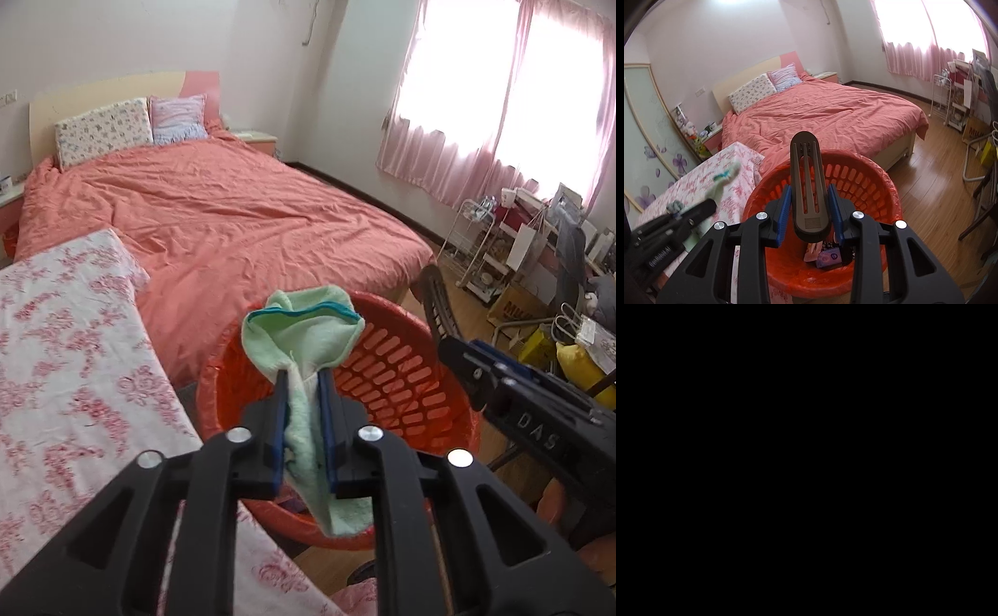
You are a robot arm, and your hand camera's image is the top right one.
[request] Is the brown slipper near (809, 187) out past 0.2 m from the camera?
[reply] No
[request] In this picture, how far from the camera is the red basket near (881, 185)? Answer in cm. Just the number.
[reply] 21.5
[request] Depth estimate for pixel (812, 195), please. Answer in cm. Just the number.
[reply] 11.1
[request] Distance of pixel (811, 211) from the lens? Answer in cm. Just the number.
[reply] 10.3
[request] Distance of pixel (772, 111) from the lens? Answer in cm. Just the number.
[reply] 137.7
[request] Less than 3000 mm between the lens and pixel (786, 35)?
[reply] Yes
